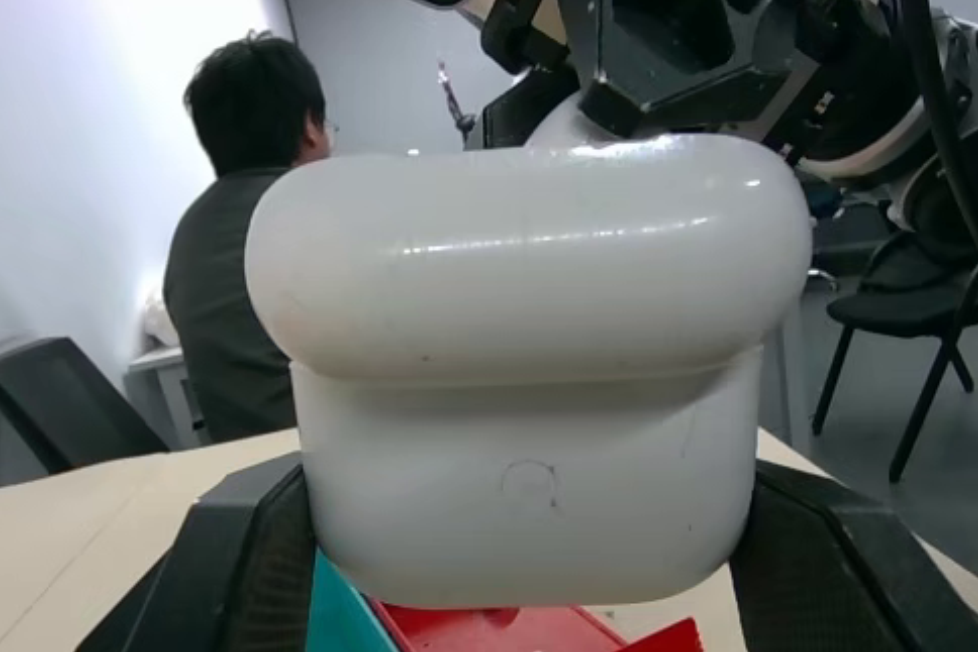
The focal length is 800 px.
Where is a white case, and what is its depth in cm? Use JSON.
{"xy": [532, 396], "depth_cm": 8.2}
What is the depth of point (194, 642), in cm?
6.3
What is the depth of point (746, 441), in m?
0.085
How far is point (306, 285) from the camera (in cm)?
7.6
